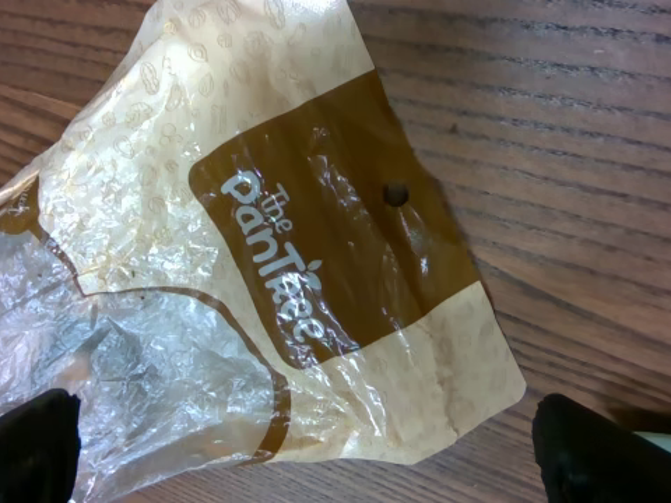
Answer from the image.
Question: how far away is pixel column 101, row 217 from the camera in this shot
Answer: ~0.13 m.

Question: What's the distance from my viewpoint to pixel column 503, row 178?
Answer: ~0.13 m.

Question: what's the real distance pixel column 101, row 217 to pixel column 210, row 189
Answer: ~0.03 m.

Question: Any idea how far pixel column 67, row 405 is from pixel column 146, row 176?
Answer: ~0.07 m.

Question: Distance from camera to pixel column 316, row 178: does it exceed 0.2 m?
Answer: No.

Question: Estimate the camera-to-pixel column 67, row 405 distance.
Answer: ~0.09 m.

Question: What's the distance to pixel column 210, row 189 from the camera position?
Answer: ~0.13 m.

